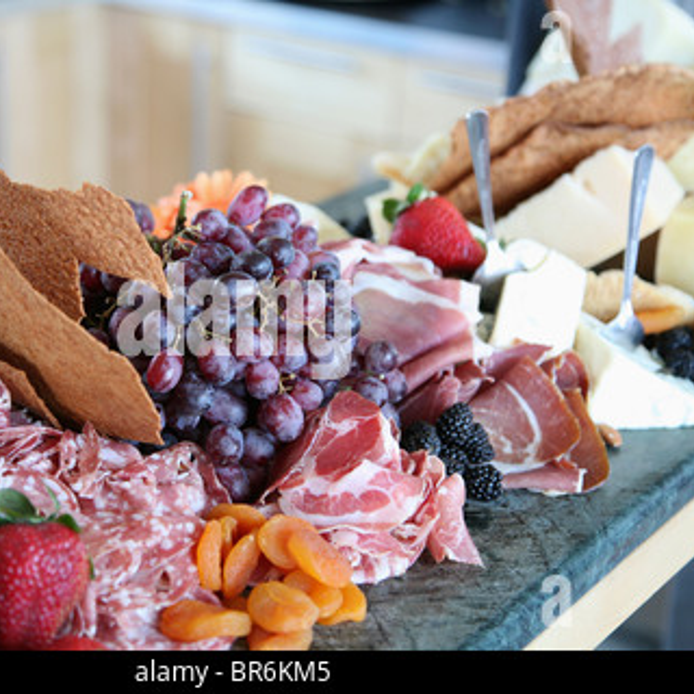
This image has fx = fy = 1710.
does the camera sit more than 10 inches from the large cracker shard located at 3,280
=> yes
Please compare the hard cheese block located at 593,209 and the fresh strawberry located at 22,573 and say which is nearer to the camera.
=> fresh strawberry
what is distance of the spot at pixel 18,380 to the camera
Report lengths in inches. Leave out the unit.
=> 29.2
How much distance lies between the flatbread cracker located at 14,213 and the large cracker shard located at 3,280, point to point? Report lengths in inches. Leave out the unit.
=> 1.7
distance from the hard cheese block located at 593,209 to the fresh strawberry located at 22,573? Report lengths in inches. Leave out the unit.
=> 19.0
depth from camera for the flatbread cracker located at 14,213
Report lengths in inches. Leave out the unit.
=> 29.5
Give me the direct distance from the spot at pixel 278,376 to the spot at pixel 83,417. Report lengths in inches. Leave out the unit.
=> 3.5
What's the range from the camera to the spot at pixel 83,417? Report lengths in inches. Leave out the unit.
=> 29.8
